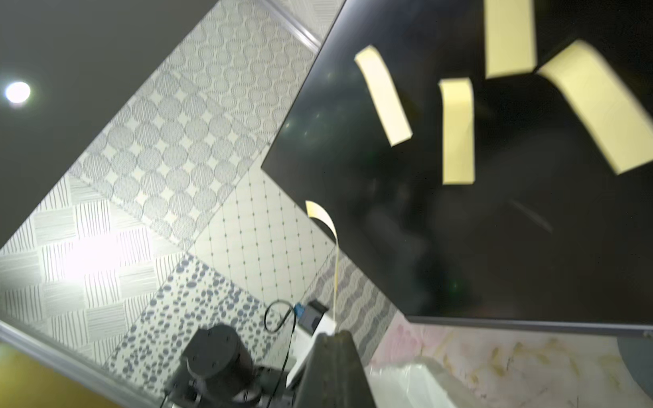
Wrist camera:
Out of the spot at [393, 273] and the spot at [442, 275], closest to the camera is the spot at [442, 275].
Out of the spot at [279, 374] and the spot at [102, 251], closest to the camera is the spot at [279, 374].
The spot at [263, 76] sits 80.9 cm from the camera.
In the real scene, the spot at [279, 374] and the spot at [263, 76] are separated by 74.2 cm, point to point.
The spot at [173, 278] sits 74.4 cm from the camera.
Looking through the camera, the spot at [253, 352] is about 79.1 cm away.
